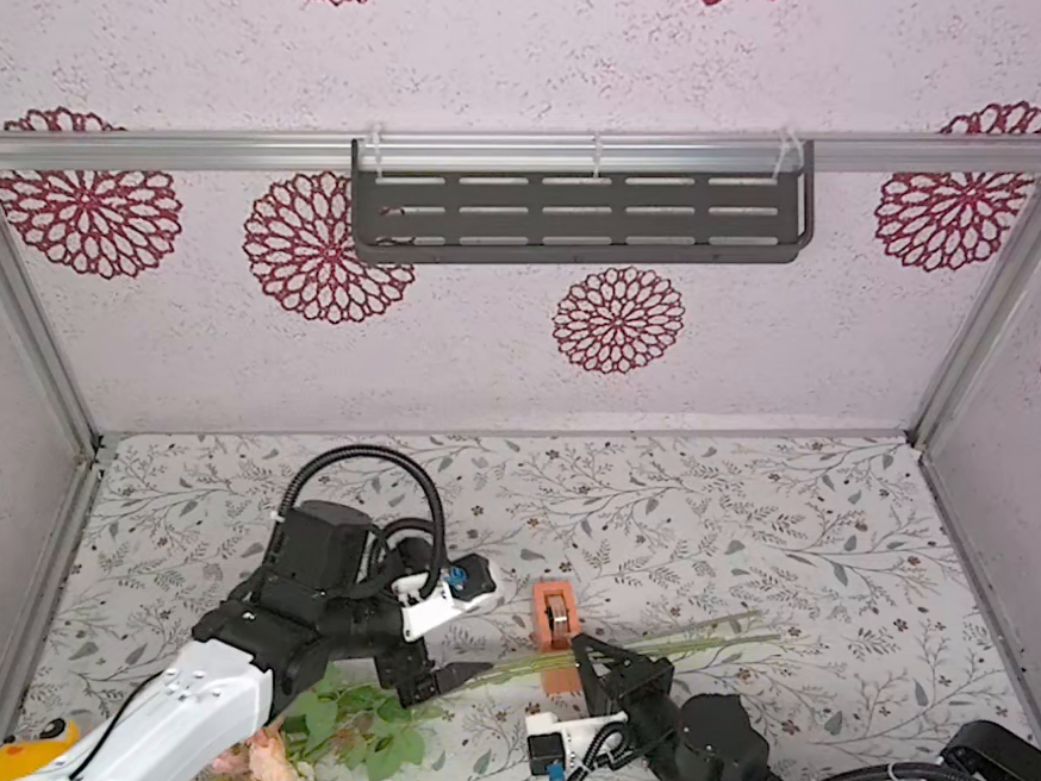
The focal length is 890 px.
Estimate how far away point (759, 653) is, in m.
1.024
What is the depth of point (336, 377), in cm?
120.7
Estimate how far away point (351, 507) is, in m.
0.711
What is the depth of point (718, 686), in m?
0.996
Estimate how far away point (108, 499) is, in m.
1.177
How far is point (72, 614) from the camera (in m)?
1.057
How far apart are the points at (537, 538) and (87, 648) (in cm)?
55.4
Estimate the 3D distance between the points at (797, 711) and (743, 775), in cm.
34.0
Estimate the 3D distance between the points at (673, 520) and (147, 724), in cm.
79.0
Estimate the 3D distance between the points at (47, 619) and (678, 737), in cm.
77.4
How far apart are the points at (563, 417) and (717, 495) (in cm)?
24.4
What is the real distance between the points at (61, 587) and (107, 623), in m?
0.103
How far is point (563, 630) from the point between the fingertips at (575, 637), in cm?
10.1
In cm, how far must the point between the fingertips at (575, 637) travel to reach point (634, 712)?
11.1
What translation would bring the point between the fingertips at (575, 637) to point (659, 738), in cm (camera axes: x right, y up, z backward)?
5.9, -7.4, 10.5
